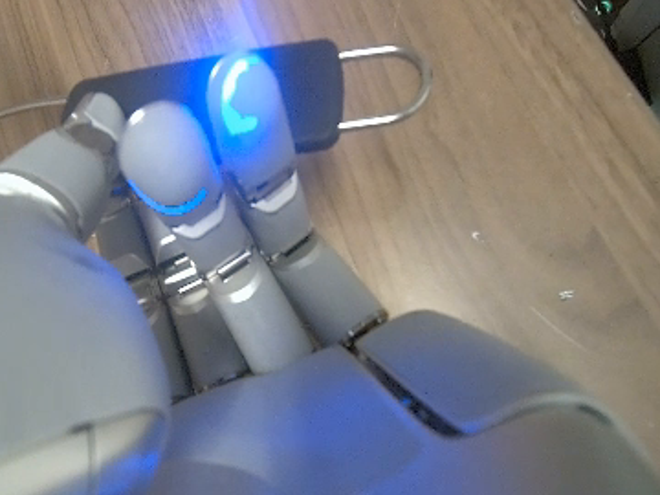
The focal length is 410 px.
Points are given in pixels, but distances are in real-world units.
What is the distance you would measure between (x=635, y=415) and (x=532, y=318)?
39 millimetres

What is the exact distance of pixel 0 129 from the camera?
221 mm

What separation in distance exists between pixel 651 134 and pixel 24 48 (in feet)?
1.020

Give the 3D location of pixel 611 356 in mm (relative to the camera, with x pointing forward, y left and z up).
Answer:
(165, -89, -35)

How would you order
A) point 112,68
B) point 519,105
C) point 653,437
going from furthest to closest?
point 112,68 → point 519,105 → point 653,437

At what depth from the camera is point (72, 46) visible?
0.731 feet

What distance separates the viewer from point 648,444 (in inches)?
6.28

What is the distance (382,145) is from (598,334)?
97mm

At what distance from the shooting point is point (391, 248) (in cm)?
17.9

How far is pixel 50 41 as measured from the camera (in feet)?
0.742

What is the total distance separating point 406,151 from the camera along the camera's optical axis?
0.186 metres

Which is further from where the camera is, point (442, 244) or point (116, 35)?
point (116, 35)

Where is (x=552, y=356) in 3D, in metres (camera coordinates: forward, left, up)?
(0.167, -0.074, -0.036)

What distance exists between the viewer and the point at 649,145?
17.6cm

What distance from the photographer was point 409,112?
188mm

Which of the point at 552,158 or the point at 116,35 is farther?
the point at 116,35

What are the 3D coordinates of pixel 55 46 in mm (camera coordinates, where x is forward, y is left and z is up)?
(224, 165, 114)

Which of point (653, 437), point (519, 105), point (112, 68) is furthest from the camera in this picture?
point (112, 68)

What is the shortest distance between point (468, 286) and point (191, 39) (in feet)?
0.562

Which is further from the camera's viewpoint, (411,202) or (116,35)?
(116,35)

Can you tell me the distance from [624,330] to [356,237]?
91 millimetres

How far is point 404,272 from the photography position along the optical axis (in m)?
0.177
